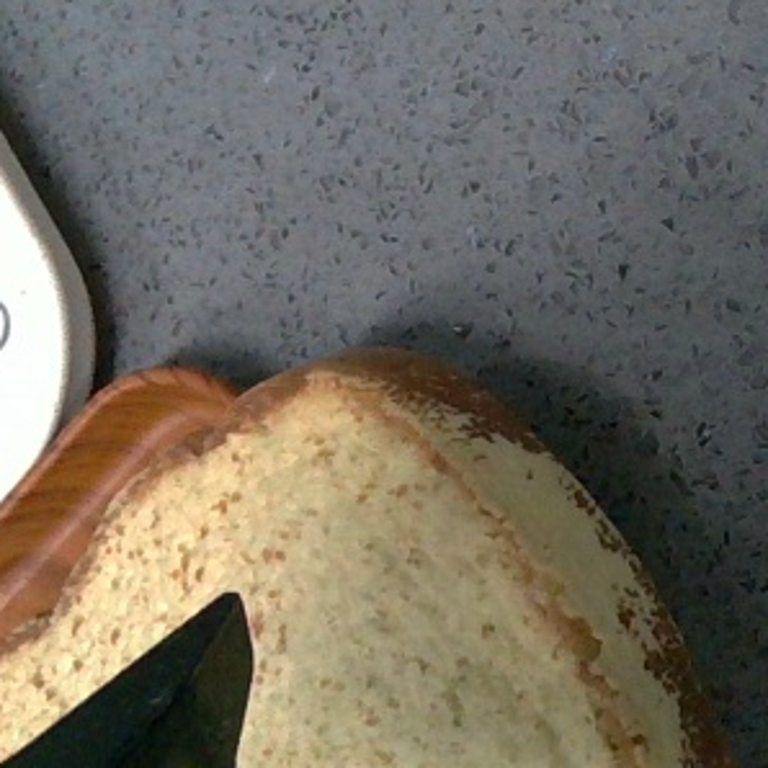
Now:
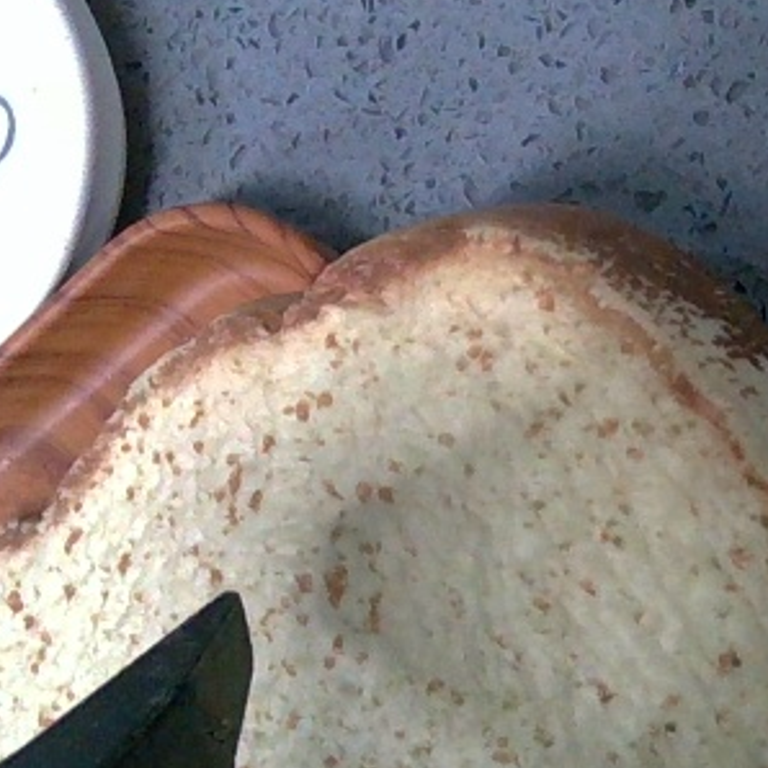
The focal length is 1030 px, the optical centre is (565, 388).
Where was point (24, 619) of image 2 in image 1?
[45, 693]
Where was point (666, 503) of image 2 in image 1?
[438, 534]
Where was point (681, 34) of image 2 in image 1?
[471, 212]
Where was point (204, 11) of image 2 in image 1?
[144, 222]
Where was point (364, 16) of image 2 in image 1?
[257, 217]
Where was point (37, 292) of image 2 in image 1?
[36, 447]
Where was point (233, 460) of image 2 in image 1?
[182, 547]
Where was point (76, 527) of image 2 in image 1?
[78, 615]
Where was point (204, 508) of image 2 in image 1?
[166, 586]
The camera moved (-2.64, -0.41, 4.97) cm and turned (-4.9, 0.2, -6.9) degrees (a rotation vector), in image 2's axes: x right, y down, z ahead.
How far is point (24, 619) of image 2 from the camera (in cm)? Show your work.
In image 1: (45, 693)
Lens distortion: small
With the camera's turn undone = (45, 693) rotated by (4.9, -0.2, 6.9) degrees = (23, 537)
Parallax in y = 537 - 619 = -82 px
Pixels from centre = 537 - 388 = 149 px
Depth = (focal length * move down - pixels from centre * move ahead) / parallax = (1030 * (-0.41) - 149 * 4.97) / (-82) = (-422.3 - 740.53) / (-82) = -1162.83 / (-82) = 14.2 cm
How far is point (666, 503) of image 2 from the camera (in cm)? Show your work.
In image 1: (438, 534)
Lens distortion: small
With the camera's turn undone = (438, 534) rotated by (4.9, -0.2, 6.9) degrees = (424, 429)
Parallax in x = 424 - 666 = -242 px
Pixels from centre = 424 - 565 = -141 px
Depth = (focal length * move right - pixels from centre * move ahead) / parallax = (1030 * (-2.64) - (-141) * 4.97) / (-242) = (-2719.2 - (-700.77)) / (-242) = -2018.43 / (-242) = 8.3 cm
